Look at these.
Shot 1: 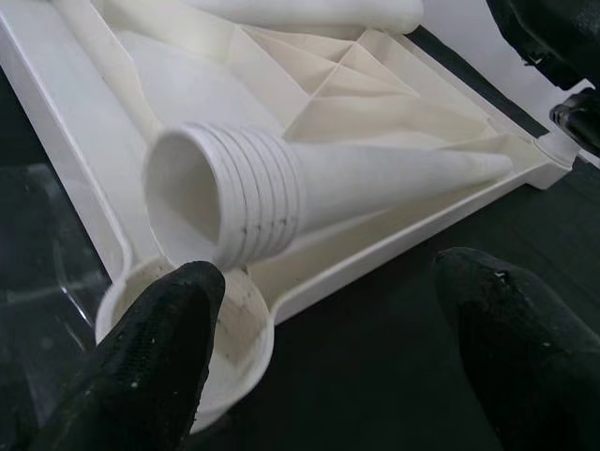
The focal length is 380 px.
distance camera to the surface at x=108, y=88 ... 232mm
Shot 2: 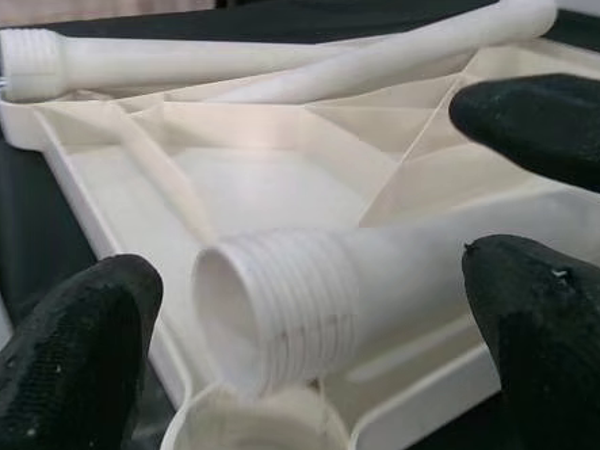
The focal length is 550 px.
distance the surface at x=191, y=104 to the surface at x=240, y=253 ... 263mm
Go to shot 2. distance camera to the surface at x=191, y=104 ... 393mm
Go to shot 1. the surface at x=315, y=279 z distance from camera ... 168mm
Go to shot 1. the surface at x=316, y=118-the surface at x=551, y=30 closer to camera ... the surface at x=551, y=30
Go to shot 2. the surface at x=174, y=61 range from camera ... 411mm
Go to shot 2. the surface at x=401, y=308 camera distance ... 177mm
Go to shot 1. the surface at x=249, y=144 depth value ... 111mm
